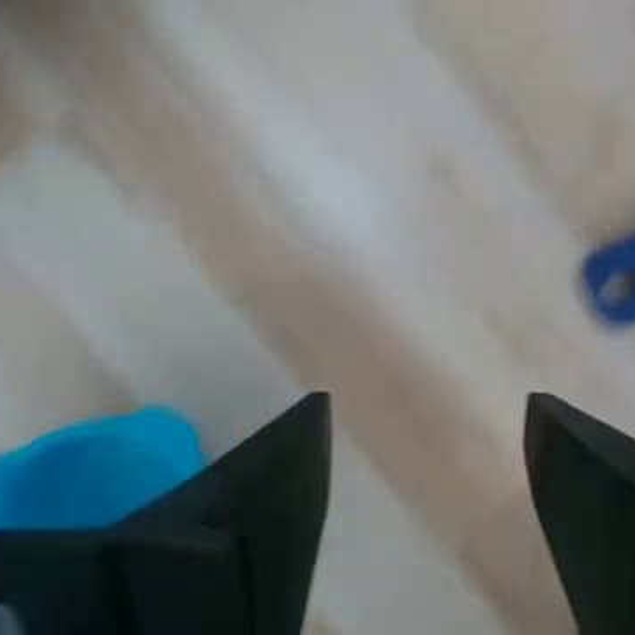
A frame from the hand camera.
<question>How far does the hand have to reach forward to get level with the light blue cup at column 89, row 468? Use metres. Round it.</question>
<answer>0.03 m</answer>
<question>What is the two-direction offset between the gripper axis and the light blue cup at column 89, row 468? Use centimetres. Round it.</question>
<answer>left: 9 cm; down: 3 cm</answer>
